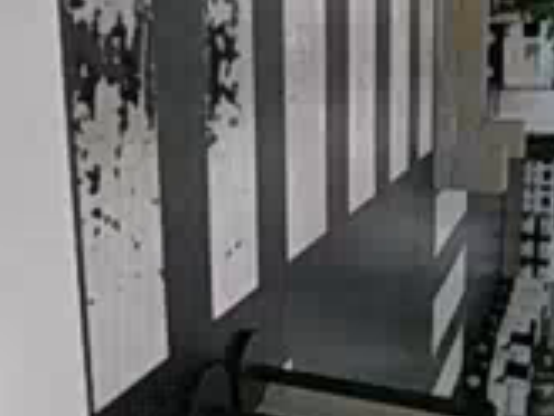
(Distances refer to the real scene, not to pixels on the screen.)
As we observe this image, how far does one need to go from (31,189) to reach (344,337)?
3805 mm

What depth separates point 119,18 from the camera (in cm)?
189.5

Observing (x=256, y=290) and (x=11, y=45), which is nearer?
(x=11, y=45)

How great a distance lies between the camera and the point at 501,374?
9.253m

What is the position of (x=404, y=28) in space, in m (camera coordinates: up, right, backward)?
(1.205, 0.826, -5.049)

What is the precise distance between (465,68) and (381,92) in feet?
8.359

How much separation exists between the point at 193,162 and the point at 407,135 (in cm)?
330.9

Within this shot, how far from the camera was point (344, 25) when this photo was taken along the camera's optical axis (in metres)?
3.806

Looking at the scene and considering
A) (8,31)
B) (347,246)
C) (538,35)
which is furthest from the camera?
(538,35)

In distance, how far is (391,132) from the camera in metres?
4.896

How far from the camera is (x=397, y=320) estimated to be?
5.504 meters

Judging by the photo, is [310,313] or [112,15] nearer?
[112,15]

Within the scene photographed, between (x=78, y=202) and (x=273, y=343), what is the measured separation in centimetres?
156.6

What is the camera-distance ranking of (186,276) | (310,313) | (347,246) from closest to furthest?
(186,276), (310,313), (347,246)

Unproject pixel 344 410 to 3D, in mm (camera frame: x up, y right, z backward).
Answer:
(-798, 247, -2983)

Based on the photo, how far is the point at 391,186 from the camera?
4.997 metres

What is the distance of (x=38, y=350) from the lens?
527 millimetres

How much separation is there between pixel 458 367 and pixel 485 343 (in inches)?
40.06

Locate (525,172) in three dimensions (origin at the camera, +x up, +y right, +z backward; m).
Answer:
(0.614, 4.109, -13.254)

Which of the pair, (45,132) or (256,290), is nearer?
(45,132)

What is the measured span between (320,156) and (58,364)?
305.8cm

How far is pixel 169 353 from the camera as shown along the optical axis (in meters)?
2.283

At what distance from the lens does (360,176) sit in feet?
14.026
